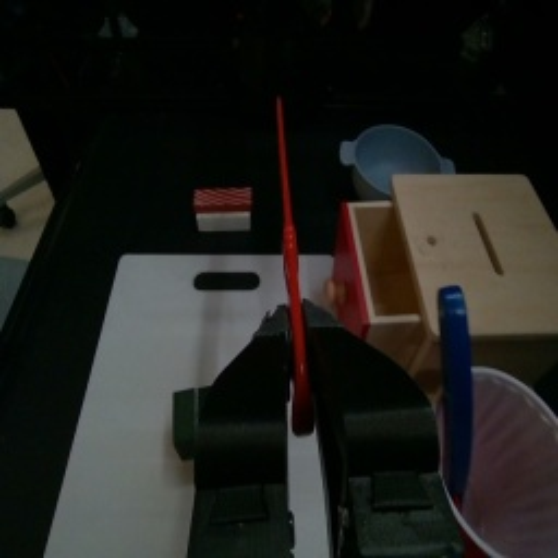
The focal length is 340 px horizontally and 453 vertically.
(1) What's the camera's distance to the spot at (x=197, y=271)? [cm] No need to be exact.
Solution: 39
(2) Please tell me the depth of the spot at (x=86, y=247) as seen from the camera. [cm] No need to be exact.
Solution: 40
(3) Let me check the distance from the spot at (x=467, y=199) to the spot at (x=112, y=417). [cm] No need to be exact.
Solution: 36
